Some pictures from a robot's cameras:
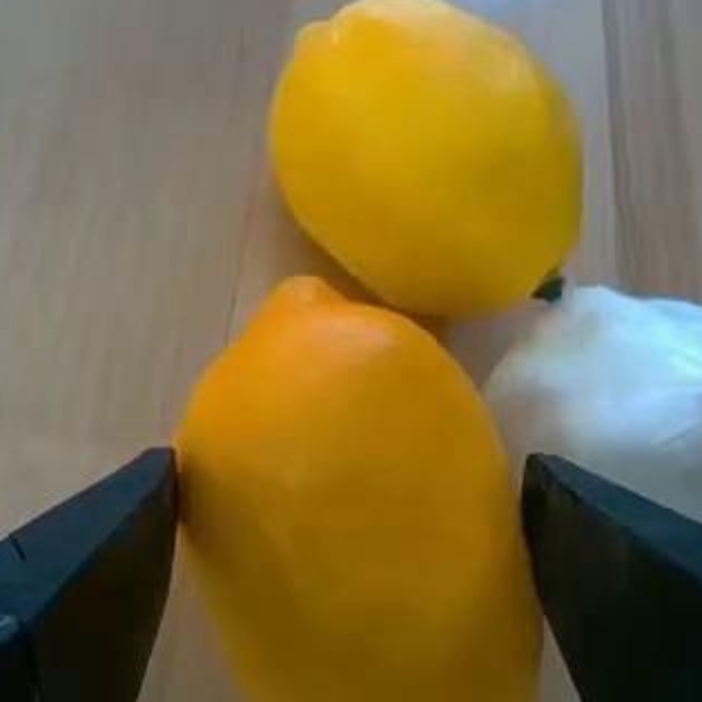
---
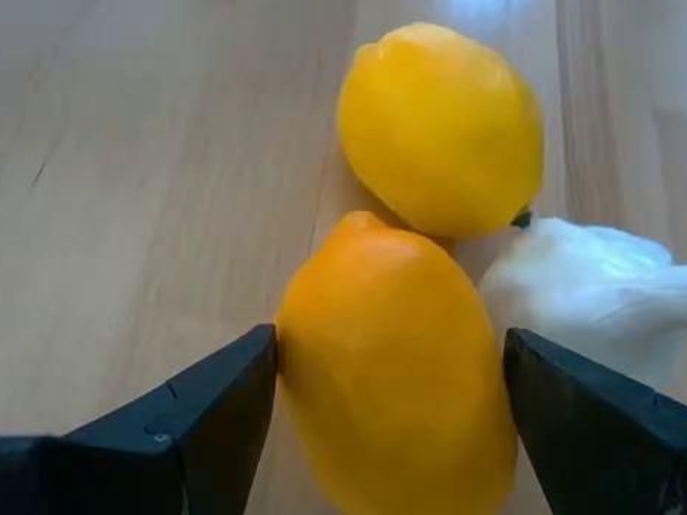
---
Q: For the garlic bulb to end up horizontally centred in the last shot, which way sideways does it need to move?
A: left
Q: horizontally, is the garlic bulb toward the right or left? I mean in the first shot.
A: right
